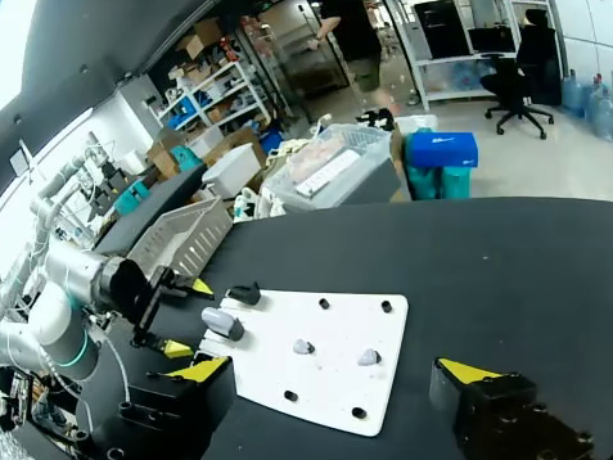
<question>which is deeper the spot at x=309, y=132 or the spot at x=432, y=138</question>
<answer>The spot at x=309, y=132.</answer>
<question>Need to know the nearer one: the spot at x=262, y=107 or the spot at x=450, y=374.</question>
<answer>The spot at x=450, y=374.</answer>
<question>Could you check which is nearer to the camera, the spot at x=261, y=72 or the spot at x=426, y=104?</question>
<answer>The spot at x=426, y=104.</answer>
